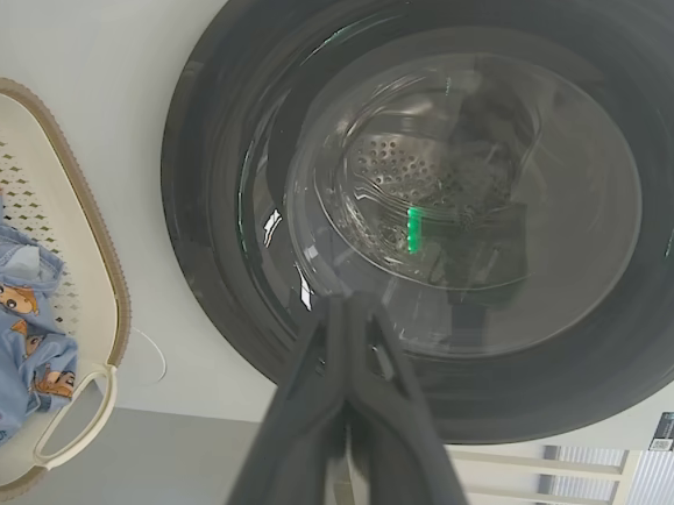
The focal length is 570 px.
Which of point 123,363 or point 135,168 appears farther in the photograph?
point 123,363

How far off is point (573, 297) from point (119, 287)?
1.341 feet

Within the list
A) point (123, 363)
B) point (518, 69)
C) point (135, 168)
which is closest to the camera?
point (518, 69)

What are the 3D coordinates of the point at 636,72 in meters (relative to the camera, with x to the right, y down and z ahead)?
(0.193, -0.116, 0.357)

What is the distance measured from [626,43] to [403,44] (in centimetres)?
14.2

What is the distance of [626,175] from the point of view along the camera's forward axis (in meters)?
0.425

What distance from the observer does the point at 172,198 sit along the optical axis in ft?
1.495

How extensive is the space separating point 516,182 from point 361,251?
15.7 cm

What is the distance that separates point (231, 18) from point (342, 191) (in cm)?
19.6

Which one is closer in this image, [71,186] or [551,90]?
[551,90]

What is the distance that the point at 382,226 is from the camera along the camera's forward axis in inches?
21.03

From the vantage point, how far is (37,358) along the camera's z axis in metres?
0.499

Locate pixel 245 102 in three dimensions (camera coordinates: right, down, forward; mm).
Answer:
(-65, -105, 403)

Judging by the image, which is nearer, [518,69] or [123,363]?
[518,69]

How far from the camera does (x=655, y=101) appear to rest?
1.207ft

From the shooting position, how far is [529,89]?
0.410m

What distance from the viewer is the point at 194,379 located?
642 millimetres

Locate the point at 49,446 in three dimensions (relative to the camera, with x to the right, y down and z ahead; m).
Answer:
(-0.229, 0.155, 0.480)

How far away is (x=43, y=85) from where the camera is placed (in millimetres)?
441

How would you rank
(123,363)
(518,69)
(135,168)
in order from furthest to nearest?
(123,363)
(135,168)
(518,69)

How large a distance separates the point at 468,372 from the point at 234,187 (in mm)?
276

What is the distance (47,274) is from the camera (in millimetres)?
529

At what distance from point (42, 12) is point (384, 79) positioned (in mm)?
249
